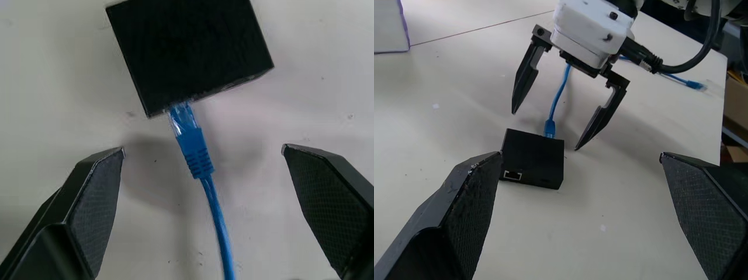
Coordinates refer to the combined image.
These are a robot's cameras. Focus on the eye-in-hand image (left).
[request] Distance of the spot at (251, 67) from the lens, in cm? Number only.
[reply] 9.1
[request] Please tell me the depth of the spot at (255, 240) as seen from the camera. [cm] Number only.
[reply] 10.6
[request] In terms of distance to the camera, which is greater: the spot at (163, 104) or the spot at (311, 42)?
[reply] spot at (311, 42)
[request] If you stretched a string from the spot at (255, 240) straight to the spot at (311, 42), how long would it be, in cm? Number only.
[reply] 9.9
